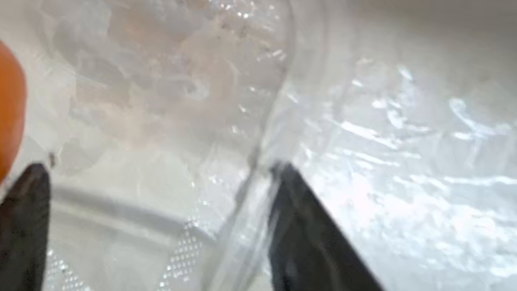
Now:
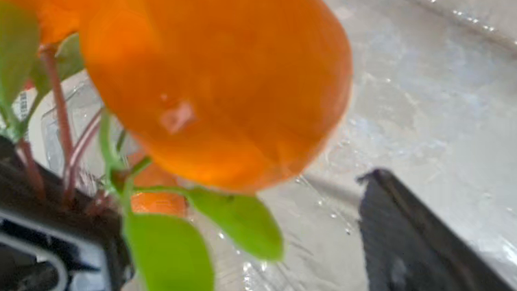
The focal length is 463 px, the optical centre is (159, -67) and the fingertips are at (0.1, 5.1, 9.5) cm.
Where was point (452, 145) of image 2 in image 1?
[166, 117]
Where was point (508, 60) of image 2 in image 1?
[202, 10]
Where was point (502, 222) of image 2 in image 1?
[212, 192]
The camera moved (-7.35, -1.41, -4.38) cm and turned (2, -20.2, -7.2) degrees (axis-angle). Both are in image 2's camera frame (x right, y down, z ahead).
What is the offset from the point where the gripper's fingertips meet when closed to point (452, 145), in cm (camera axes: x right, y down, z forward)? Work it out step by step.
Same point in image 1: (166, 117)
Lens distortion: small
Without the rotation = (166, 117) rotated by (-2, 20.2, 7.2) degrees = (311, 158)
Parallax in x = 311 - 452 = -141 px
Pixels from centre = 311 - 159 = 152 px
Depth = (focal length × move right - pixels from centre × move ahead) / parallax = (463 × (-7.35) - 152 × (-4.38)) / (-141) = (-3403.05 - (-665.76)) / (-141) = -2737.29 / (-141) = 19.4 cm
Right of the camera ≈ 12.3 cm
Down from the camera ≈ 8.3 cm
Offset = (right, down, depth) - fingertips = (12.3, 8.3, 19.4) - (0.1, 5.1, 9.5) = (12.2, 3.2, 9.9) cm
Between the fingers? no
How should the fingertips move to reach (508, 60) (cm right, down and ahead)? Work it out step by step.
Same point in image 1: (202, 10)
Lens distortion: small
Without the rotation = (202, 10) rotated by (-2, 20.2, 7.2) degrees = (368, 52)
Parallax in x = 368 - 508 = -140 px
Pixels from centre = 368 - 159 = 209 px
Depth = (focal length × move right - pixels from centre × move ahead) / parallax = (463 × (-7.35) - 209 × (-4.38)) / (-140) = (-3403.05 - (-915.42)) / (-140) = -2487.63 / (-140) = 17.8 cm
Right of the camera ≈ 13.5 cm
Down from the camera ≈ 4.5 cm
Offset = (right, down, depth) - fingertips = (13.5, 4.5, 17.8) - (0.1, 5.1, 9.5) = (13.4, -0.6, 8.3) cm
Between the fingers? no
